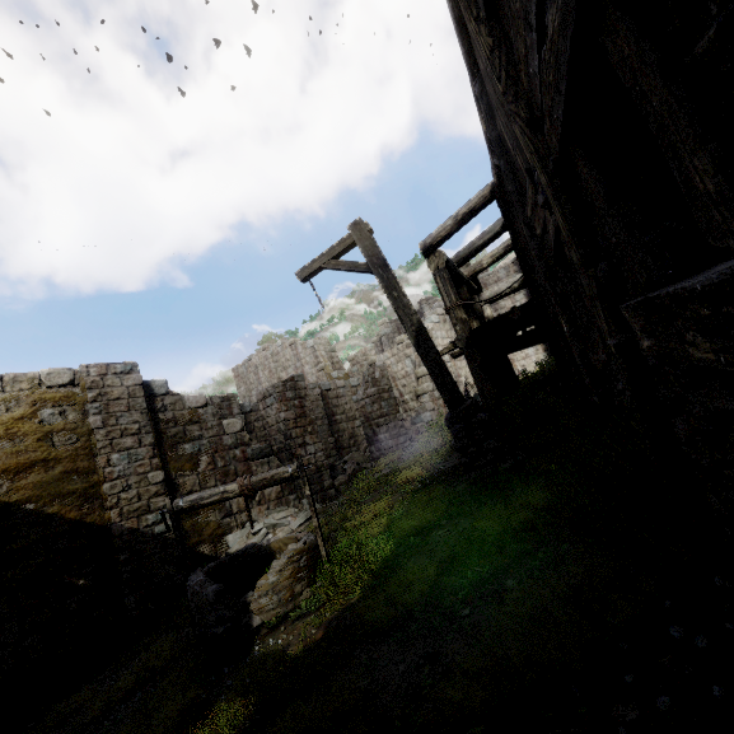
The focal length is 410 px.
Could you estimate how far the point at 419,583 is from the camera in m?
3.63

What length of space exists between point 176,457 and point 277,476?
6.21m

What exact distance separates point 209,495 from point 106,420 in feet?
18.4

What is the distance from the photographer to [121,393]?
424 inches

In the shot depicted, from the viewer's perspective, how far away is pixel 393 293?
6.66 metres

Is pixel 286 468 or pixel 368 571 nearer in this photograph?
pixel 368 571

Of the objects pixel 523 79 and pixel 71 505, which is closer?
pixel 523 79

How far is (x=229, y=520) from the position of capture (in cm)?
1182

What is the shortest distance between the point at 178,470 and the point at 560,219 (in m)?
11.4

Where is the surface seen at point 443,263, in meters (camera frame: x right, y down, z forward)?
(2.00, -2.68, 10.64)

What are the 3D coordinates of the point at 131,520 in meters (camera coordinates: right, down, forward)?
(-5.69, 3.74, 9.95)

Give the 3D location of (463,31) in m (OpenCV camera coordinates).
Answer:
(1.13, -3.90, 4.80)

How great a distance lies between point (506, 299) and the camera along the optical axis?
24.3 metres

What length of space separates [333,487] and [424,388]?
26.5 feet

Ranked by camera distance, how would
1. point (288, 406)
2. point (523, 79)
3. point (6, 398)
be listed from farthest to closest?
1. point (288, 406)
2. point (6, 398)
3. point (523, 79)

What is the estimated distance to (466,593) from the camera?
335 centimetres

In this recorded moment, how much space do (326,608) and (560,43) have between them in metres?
5.25

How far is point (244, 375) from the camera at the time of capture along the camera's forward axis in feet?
117

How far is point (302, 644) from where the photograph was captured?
4.06 metres

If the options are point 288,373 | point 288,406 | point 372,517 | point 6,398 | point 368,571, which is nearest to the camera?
point 368,571

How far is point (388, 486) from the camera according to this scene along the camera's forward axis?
10.4m

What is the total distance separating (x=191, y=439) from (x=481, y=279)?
1967 cm
